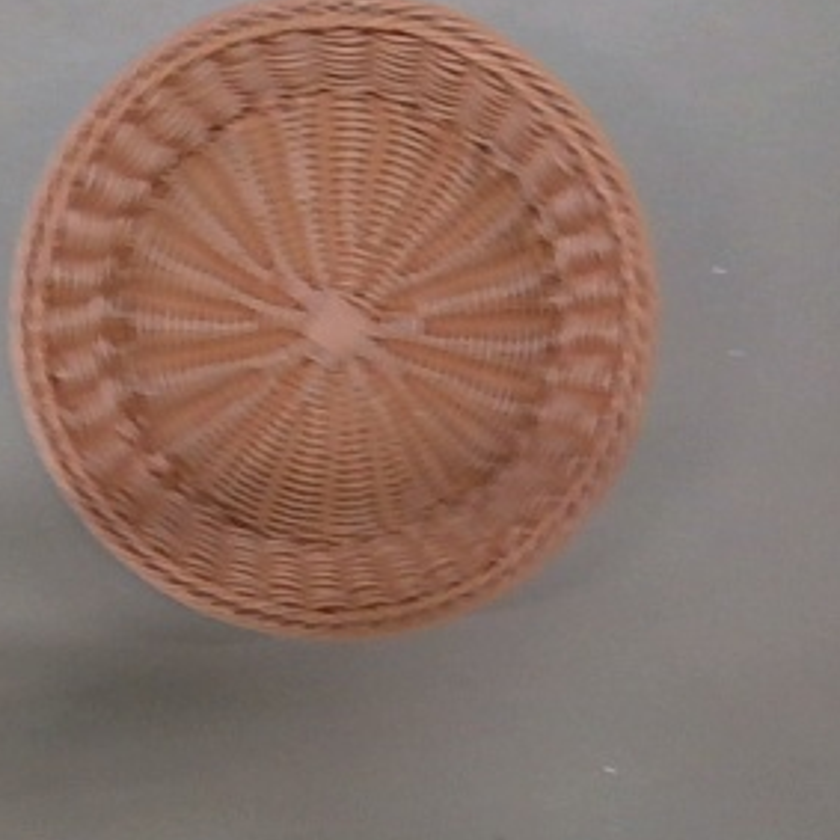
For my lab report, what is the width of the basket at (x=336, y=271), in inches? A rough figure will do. 11 inches wide.
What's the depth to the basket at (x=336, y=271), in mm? The basket at (x=336, y=271) sits about 564 millimetres away.
